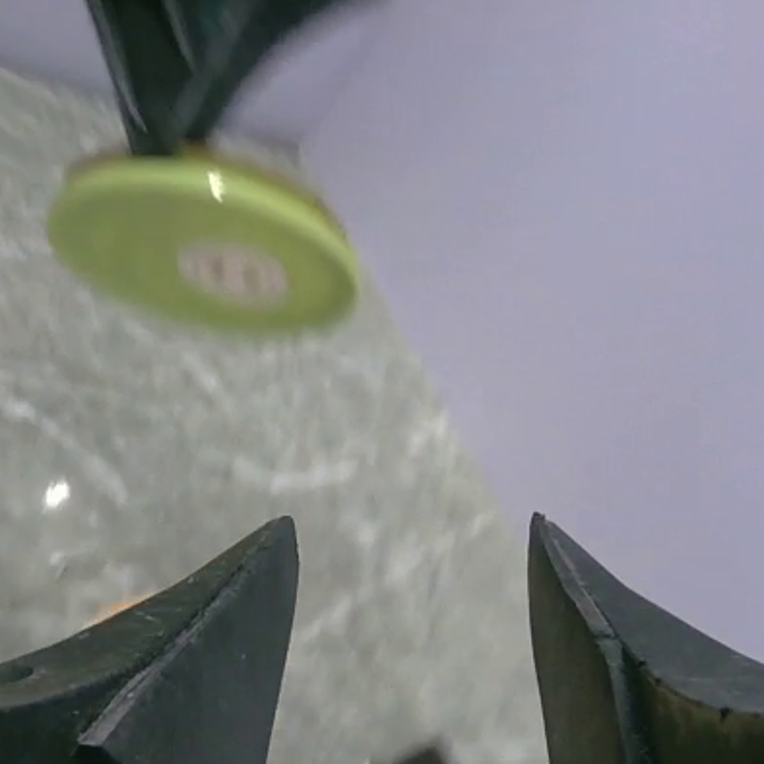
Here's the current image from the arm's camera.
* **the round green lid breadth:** 9.8 cm.
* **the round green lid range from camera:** 24.9 cm.
